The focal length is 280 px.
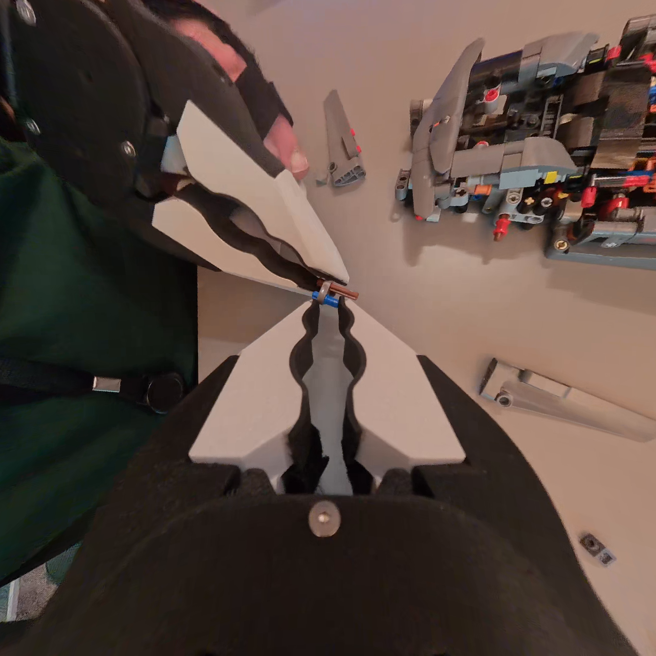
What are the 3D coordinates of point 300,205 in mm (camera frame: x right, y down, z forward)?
(-13, -57, 128)

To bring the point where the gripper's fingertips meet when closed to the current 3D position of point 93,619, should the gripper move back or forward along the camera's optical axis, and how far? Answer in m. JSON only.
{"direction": "back", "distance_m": 0.114}

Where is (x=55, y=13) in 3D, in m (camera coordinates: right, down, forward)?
(-0.091, -0.106, 0.092)

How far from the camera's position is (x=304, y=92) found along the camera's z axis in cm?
23.5

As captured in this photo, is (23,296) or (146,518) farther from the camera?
(23,296)

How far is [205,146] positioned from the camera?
114mm

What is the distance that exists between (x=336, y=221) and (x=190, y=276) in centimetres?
13.5

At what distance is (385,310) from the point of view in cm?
19.1

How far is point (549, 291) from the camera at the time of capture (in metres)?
0.167

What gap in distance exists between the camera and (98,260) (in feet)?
0.604

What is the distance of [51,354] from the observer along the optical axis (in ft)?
0.514

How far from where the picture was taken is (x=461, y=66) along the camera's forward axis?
16.3 centimetres

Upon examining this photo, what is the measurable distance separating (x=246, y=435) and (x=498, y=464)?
5.9 cm

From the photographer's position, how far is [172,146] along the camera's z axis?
126 mm

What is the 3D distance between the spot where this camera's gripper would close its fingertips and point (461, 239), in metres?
0.105

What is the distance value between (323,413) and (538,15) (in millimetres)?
316

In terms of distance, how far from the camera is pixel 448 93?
16.1 centimetres

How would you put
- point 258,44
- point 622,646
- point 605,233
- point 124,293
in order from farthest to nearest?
point 258,44 → point 124,293 → point 605,233 → point 622,646

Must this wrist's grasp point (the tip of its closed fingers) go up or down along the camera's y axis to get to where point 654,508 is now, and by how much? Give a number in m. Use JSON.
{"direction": "down", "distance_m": 0.107}

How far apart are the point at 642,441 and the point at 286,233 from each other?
0.701ft

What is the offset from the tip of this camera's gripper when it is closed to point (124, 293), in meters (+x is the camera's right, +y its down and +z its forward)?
(-0.142, -0.009, 0.039)

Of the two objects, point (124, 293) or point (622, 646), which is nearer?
point (622, 646)

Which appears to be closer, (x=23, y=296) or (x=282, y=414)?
(x=282, y=414)

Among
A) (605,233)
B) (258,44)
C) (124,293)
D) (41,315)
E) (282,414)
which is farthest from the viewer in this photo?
(258,44)

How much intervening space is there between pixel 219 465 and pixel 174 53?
0.443 feet

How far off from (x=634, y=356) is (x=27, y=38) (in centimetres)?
30.5

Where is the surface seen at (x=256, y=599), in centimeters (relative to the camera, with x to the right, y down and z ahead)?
(-1.0, 4.0, 4.0)
